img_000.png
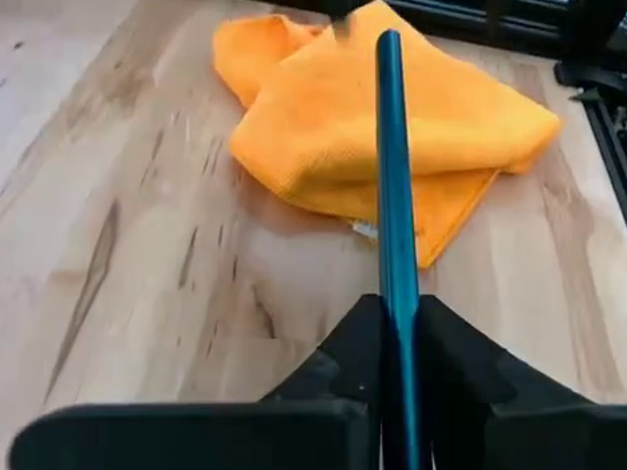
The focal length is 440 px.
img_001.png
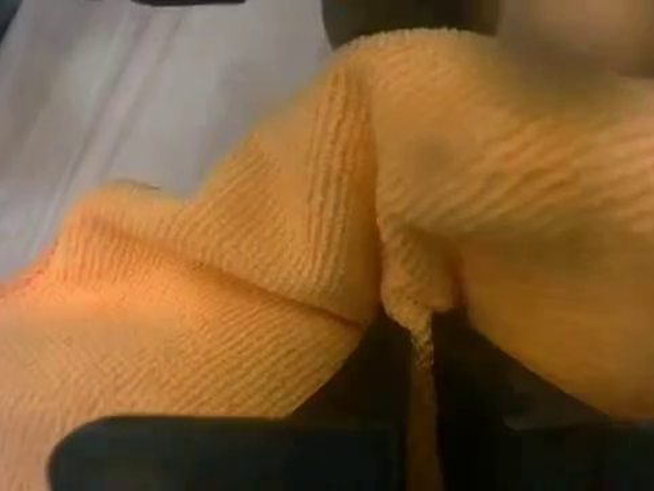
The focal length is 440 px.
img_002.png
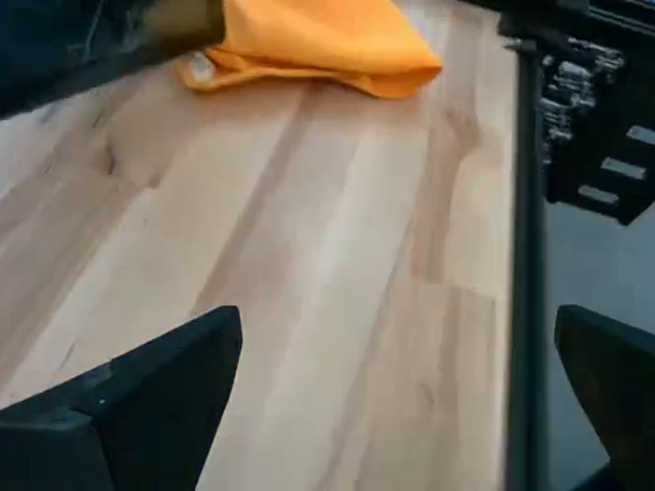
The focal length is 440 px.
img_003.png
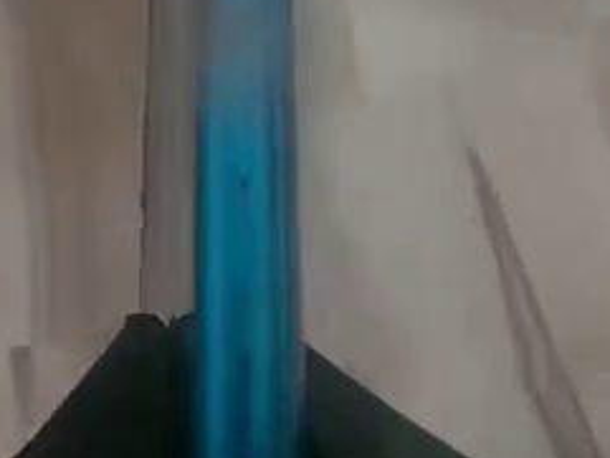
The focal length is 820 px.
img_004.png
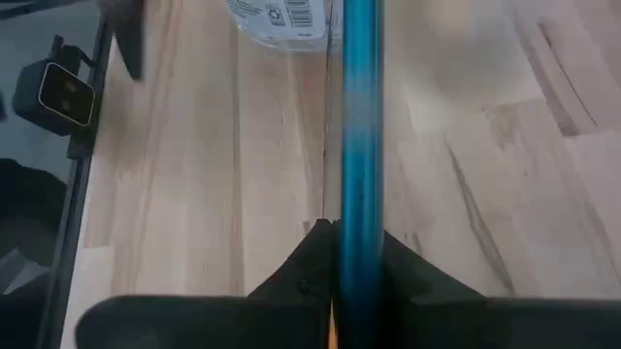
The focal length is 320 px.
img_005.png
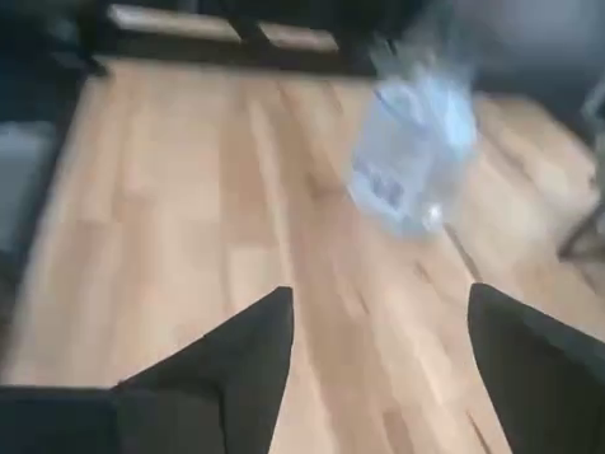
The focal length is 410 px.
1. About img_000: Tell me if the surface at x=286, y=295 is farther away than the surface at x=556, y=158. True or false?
false
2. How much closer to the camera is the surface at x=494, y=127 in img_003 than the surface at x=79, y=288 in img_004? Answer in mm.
43 millimetres
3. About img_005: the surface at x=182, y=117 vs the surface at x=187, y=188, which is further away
the surface at x=182, y=117
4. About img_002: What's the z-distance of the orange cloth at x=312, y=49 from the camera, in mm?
approximately 267 millimetres
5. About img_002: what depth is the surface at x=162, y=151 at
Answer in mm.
approximately 243 millimetres
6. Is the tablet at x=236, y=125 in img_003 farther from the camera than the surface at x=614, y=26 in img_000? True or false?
false
